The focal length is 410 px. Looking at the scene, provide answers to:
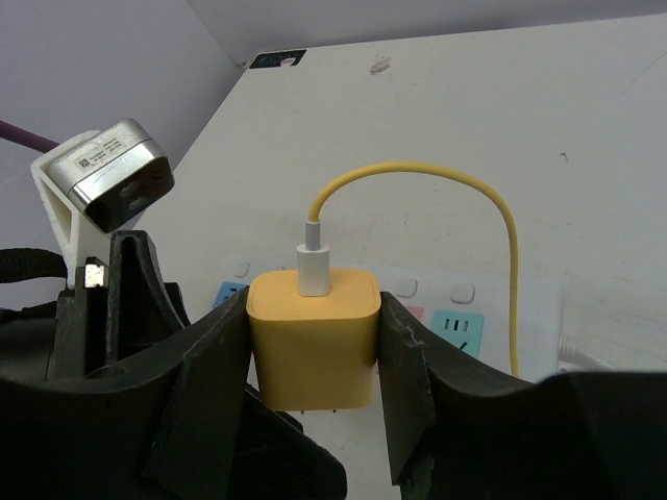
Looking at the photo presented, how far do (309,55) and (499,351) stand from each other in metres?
0.52

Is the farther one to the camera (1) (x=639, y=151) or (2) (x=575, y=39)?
(2) (x=575, y=39)

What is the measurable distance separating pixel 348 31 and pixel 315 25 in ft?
0.17

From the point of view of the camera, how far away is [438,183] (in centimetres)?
38.0

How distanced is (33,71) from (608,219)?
2.083ft

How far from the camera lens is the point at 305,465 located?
0.14 meters

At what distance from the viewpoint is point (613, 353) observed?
0.832 feet

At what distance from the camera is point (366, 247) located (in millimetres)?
380

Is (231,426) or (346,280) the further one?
(346,280)

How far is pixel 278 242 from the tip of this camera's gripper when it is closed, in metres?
0.29

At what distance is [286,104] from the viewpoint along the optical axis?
562 mm

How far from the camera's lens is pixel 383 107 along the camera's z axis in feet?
1.53

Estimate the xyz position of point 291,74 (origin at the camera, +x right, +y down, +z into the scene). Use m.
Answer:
(-0.062, -0.266, 0.595)

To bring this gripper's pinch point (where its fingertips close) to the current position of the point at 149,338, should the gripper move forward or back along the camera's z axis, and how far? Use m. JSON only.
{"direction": "back", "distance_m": 0.018}

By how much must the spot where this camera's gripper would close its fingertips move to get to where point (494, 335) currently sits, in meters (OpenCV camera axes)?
(0.109, 0.035, 0.112)

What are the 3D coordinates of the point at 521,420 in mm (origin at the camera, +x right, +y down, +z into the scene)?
(20, 17, 43)

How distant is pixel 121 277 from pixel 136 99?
569 mm

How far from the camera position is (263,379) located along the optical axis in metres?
0.14

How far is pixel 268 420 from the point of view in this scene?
14.3 cm

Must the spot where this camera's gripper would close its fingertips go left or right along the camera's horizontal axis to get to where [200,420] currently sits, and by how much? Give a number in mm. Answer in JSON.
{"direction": "left", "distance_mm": 22}

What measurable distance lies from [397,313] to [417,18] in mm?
491

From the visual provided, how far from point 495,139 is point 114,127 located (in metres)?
0.32

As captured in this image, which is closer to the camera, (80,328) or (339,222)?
(80,328)

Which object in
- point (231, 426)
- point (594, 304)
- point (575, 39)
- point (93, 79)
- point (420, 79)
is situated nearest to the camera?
point (231, 426)

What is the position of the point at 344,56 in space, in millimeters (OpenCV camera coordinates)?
(14, -273, 556)

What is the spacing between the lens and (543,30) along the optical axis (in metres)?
0.41

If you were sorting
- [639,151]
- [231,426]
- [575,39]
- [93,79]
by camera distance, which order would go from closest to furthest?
[231,426] < [639,151] < [575,39] < [93,79]
